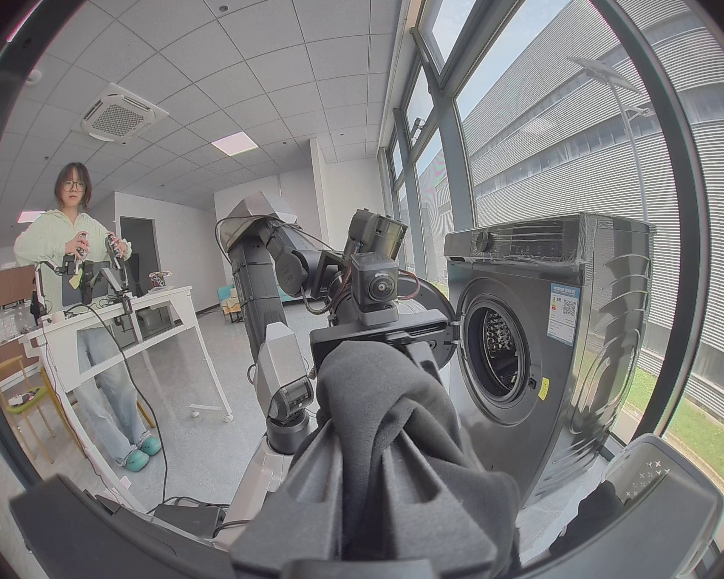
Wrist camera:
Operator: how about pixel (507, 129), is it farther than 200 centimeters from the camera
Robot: no
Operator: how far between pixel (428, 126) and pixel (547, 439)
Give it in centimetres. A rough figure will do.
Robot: 265
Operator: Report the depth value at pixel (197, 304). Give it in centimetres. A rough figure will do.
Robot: 465
